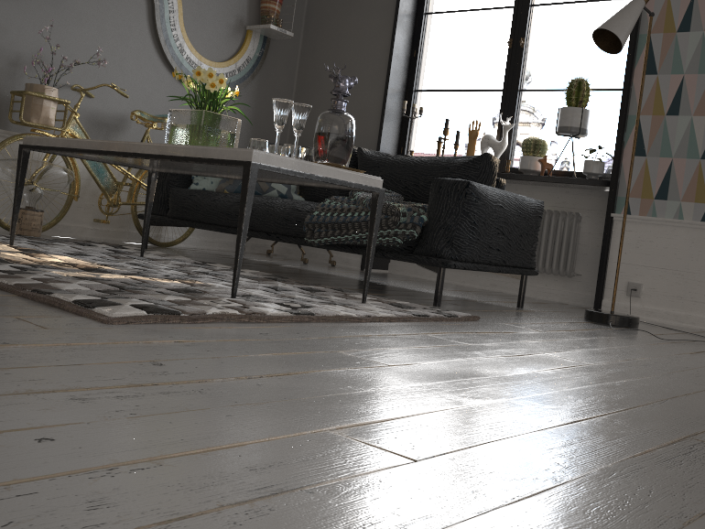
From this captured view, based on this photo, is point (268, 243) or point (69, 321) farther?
point (268, 243)

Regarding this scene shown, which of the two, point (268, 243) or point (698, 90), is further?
point (268, 243)

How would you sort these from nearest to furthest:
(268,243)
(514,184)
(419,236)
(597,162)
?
(419,236) → (597,162) → (514,184) → (268,243)

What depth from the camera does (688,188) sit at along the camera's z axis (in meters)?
4.60

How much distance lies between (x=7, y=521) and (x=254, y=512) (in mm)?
230

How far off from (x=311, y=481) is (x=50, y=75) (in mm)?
4288

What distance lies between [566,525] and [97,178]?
4562 millimetres

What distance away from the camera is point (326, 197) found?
480 cm

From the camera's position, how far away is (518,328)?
318 cm

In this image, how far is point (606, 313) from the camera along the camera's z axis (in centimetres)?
393

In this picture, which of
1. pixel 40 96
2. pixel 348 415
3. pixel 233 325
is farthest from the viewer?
pixel 40 96

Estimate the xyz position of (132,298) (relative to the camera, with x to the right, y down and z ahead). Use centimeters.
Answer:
(-59, 9, 218)

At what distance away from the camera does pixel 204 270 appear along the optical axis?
146 inches

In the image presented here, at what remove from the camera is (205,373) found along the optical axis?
1476 mm

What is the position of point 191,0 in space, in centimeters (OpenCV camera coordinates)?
(-114, -187, 562)

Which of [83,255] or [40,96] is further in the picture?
[40,96]

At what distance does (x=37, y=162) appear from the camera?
4.32 meters

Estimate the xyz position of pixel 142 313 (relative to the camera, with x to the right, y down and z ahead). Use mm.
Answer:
(-515, 119, 1986)

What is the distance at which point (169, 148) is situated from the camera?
2851 mm

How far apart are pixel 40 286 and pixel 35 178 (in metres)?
2.26

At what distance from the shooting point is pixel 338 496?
0.91 metres

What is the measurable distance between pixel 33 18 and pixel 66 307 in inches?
133

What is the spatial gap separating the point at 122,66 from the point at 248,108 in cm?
117
